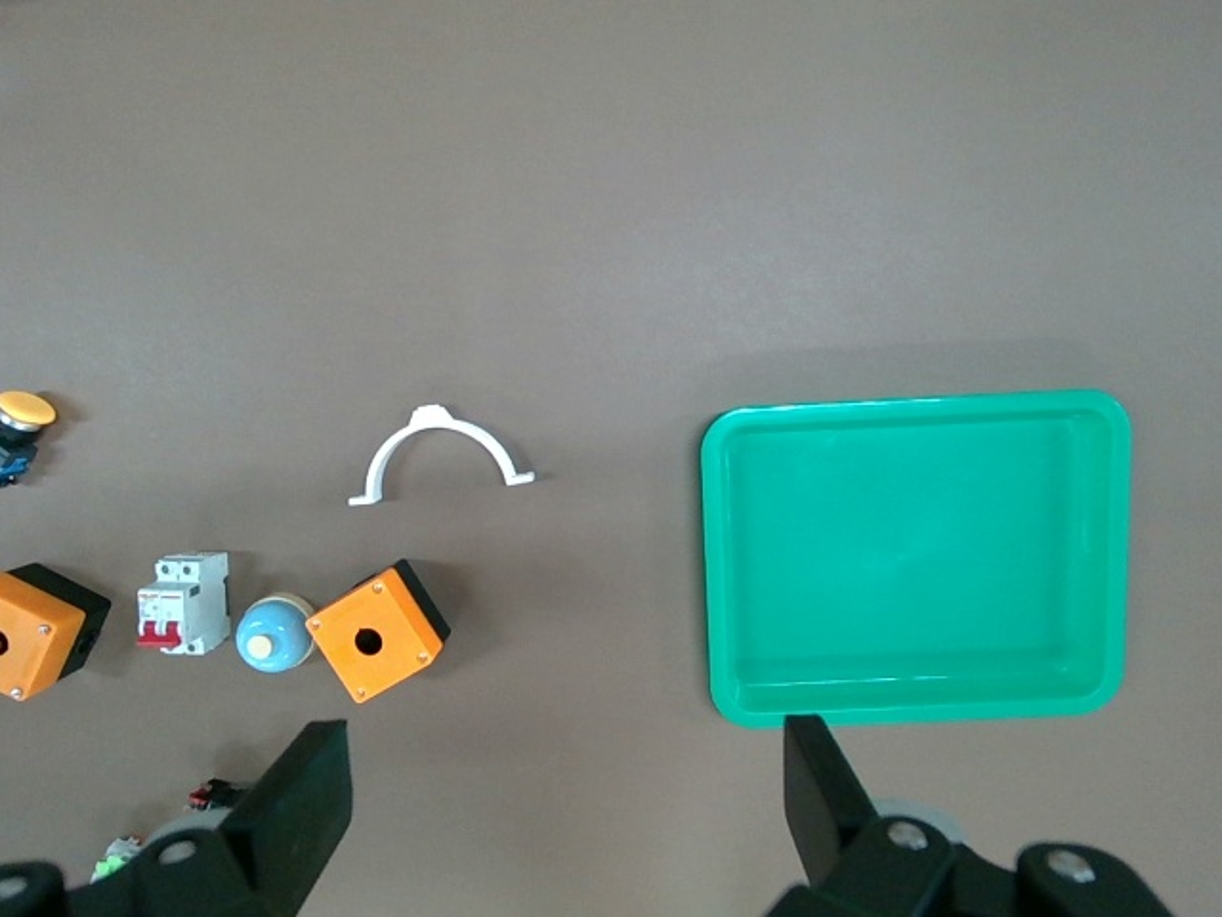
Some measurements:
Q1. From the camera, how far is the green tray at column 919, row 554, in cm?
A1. Roughly 60.8 cm from the viewpoint.

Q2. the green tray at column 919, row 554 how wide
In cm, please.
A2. Around 32.9 cm across.

